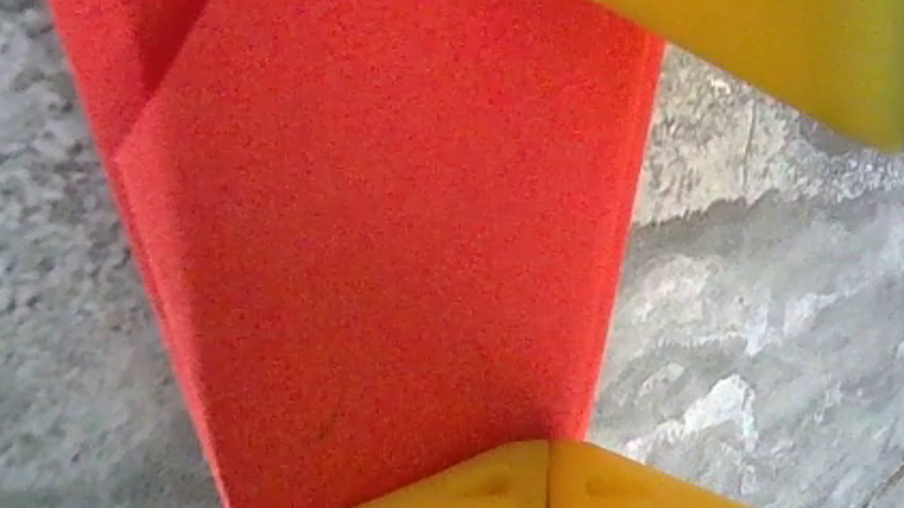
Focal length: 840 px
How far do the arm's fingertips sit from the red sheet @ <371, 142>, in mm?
47
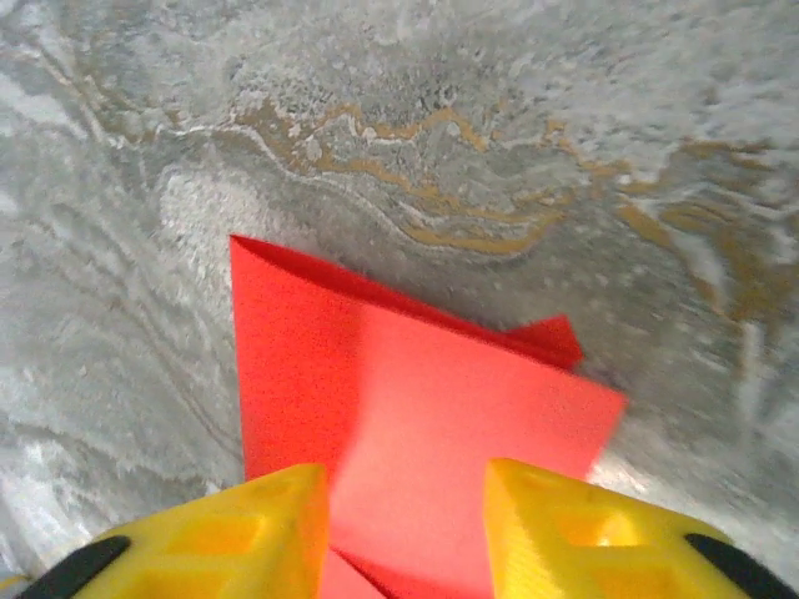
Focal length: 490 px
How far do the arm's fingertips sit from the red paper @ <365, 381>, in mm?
34
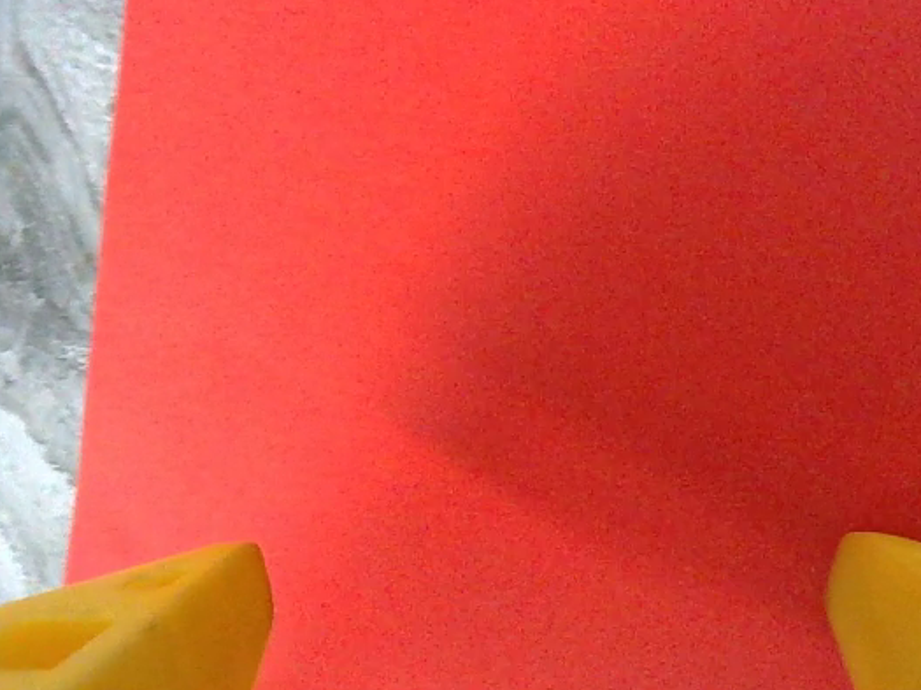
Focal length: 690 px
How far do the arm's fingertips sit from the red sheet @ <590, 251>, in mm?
49
